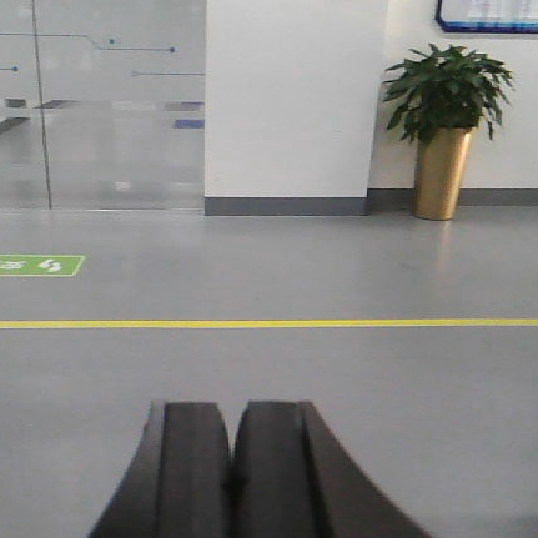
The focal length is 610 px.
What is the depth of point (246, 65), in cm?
333.1
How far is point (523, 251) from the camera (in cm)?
300.7
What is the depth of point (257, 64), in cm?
333.3
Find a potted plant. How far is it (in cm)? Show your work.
Pixel: (447, 90)
Endpoints: (415, 192), (459, 46)
Size in pixels = √((459 − 415)² + (192 − 46)²) = 152 px
Actual size ≈ 80.3 cm
Depth = focal length × actual size / size in pixels = 610 × 80.3 / 152 = 322.3 cm
